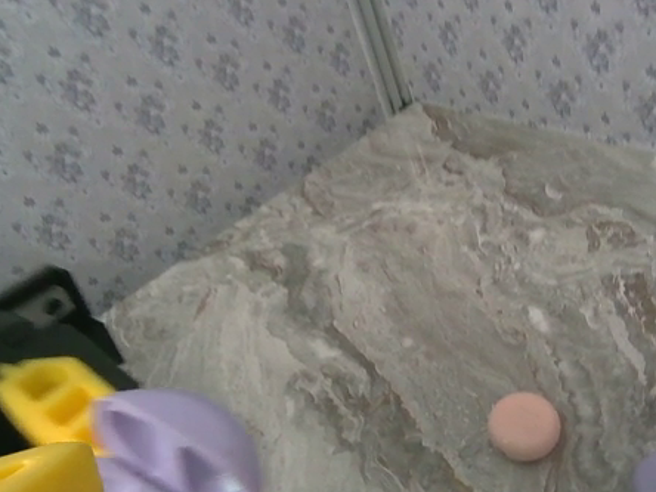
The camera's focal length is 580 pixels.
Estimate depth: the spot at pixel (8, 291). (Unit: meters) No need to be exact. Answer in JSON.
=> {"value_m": 0.20}
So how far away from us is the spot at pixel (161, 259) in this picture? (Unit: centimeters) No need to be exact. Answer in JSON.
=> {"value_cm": 82}
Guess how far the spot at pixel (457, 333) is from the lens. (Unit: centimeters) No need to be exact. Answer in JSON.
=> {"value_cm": 50}
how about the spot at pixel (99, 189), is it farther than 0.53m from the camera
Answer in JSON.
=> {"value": true}
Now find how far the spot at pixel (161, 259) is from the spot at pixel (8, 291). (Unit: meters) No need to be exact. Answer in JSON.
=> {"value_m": 0.64}
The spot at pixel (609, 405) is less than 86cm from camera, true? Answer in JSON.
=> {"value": true}
